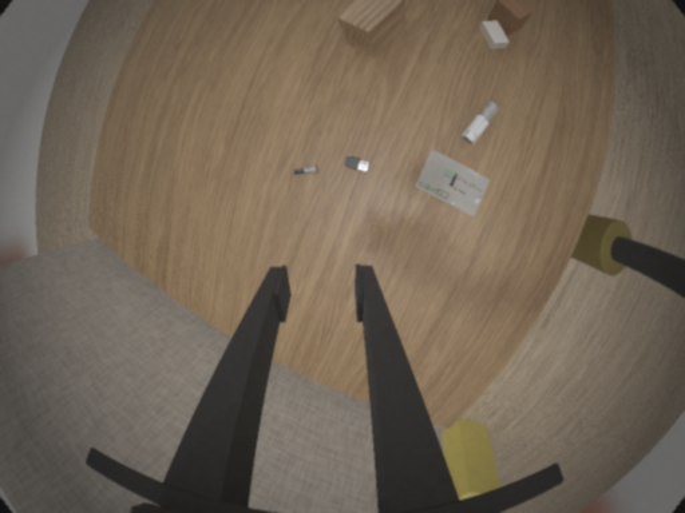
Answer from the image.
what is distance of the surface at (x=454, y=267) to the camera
32.5 cm

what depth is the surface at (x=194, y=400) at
31.6 cm

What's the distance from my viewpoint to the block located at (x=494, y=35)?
21.8 cm

